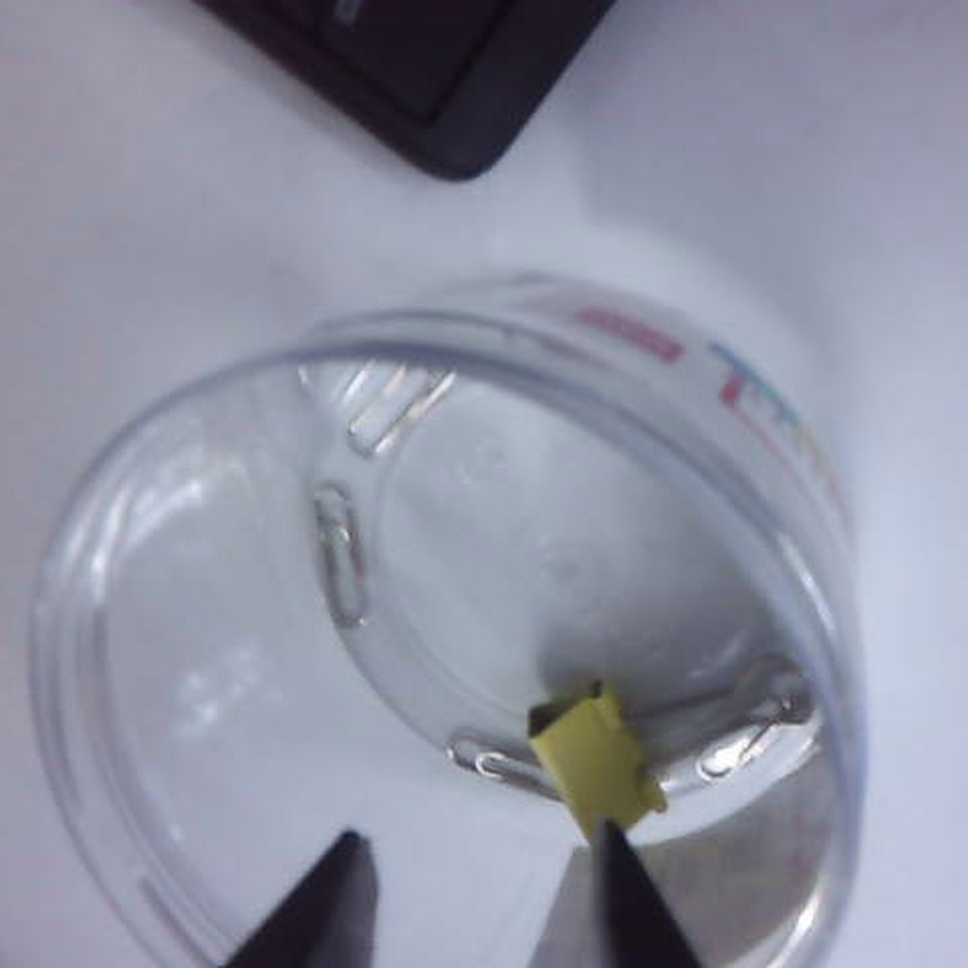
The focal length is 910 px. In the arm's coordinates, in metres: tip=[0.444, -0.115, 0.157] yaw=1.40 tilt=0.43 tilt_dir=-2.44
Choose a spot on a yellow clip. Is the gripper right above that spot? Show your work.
Yellow clip: pixel (585, 747)
Where the gripper would land: (655, 615)
Gap right in the picture ≈ -0.008 m
Gap up in the picture ≈ -0.022 m
Picture right, in the arm's axes = (cos(yaw), sin(yaw)) = (cos(1.40), sin(1.40)) = (0.170, 0.985)
Picture up, in the arm's axes = (-sin(yaw), cos(yaw)) = (-0.985, 0.170)
Move = gap right × picture right + gap up × picture up = -0.008 × (0.170, 0.985) + (-0.022) × (-0.985, 0.170) = (0.020, -0.012) m
Goal = tip + move = (0.444, -0.115) + (0.020, -0.012) = (0.464, -0.127) m
Distance to move = √(0.020² + (-0.012)²) = 0.023 m
Lined up (within 0.02 m)? 0.023 ≥ 0.02, so no
